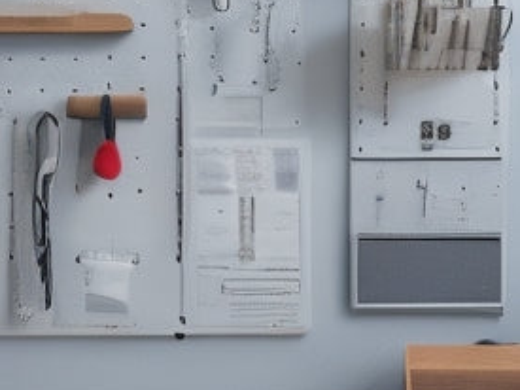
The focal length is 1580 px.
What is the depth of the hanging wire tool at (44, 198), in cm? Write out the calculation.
Opposite edges: (51, 112), (44, 310)
True span across the view ≈ 29.2 cm
Span in the image = √((51 - 44)² + (310 - 112)²) = 198 px
Depth = focal length × true span / span in the image = 1580 × 29.2 / 198 = 233.0 cm
